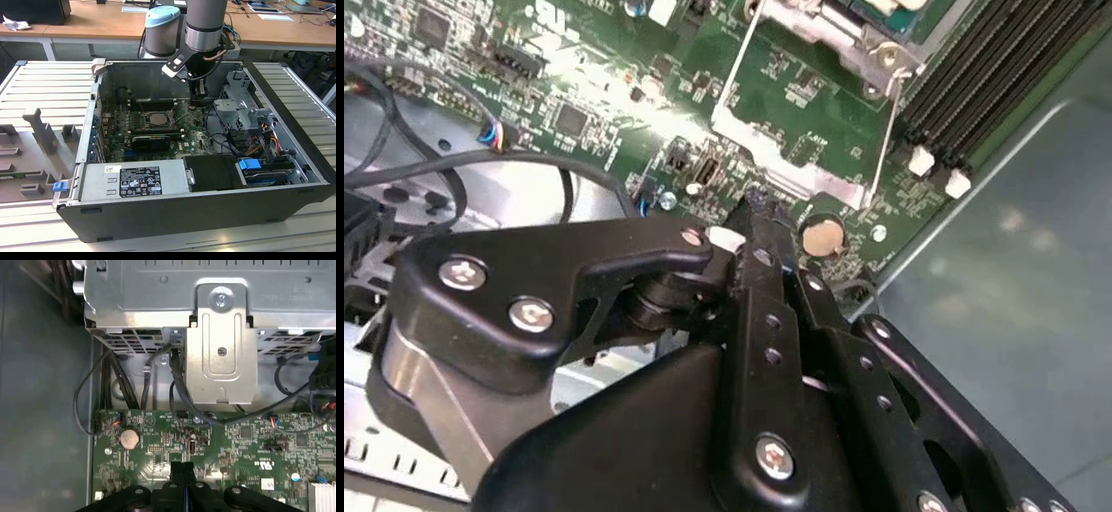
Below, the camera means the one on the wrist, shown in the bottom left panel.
> How wide does the hand have to open to take the coin battery at (130, 439)? Reply in plain English.
A gripper closing on the coin battery at (130, 439) needs an opening of about 2.1cm.
> Check which of the metal drive cage at (220, 338) and the coin battery at (130, 439) is farther from the camera. Reply in plain English.
Between the metal drive cage at (220, 338) and the coin battery at (130, 439), the object deeper in the scene is the coin battery.
